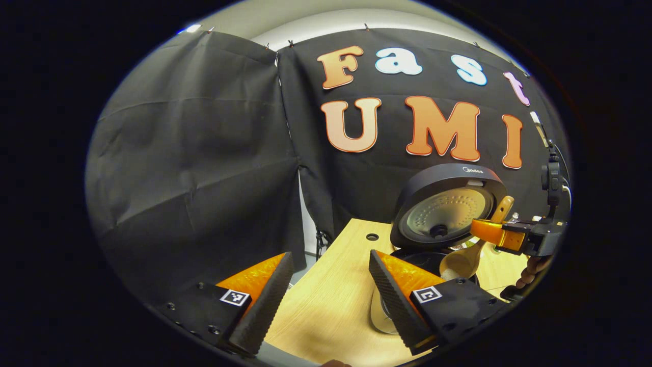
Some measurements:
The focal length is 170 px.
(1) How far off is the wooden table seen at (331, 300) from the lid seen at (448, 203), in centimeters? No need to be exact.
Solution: That's roughly 41 centimeters.
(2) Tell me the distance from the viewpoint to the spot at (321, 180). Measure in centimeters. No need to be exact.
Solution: The camera is 104 centimeters from the spot at (321, 180).
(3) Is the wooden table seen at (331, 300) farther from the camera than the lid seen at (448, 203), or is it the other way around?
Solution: The wooden table is the more distant one.
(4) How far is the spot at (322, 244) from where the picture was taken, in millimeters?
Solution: 1273 millimeters.
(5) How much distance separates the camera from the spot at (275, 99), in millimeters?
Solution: Close to 795 millimeters.
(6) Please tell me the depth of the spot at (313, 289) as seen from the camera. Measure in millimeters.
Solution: 401 millimeters or so.
